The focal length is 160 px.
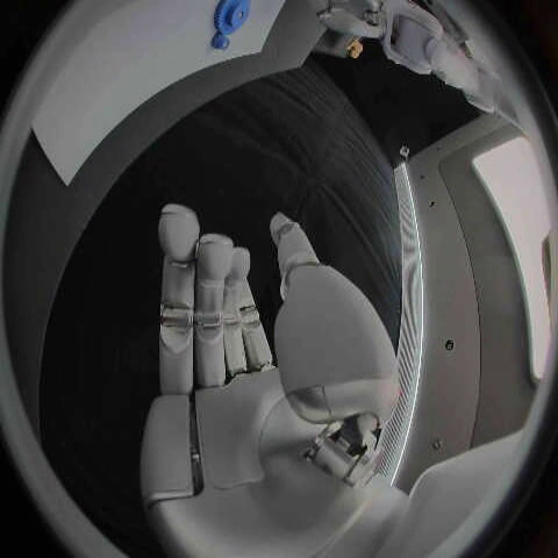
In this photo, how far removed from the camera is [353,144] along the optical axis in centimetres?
132.6

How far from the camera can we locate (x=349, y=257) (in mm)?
946

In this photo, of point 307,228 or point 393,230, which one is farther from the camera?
point 393,230

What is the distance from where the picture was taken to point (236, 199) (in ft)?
1.91

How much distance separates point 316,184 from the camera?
2.843 ft

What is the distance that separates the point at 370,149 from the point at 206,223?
2.28 meters

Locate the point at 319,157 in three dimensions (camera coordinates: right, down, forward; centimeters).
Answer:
(30.7, -66.7, 92.7)

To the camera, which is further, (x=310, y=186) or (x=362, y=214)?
(x=362, y=214)

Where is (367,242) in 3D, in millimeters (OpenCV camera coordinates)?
(753, -233, 1114)

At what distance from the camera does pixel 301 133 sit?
0.88 m

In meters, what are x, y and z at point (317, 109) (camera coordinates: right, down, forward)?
(0.395, -1.230, 1.071)

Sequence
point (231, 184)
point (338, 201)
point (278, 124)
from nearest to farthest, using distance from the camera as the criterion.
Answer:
point (231, 184) → point (278, 124) → point (338, 201)

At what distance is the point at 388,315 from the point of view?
1.17 m

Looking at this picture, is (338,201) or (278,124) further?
(338,201)

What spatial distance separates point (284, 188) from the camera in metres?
0.72

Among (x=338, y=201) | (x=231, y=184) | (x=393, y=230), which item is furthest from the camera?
(x=393, y=230)

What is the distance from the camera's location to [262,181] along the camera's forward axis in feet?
2.16

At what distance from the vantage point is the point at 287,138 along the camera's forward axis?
792 millimetres

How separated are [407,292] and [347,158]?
1318mm

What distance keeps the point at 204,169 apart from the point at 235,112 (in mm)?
373

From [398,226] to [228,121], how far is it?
7.209 feet

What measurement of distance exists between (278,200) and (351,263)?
0.59 meters

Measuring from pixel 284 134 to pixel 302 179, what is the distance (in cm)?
26.6
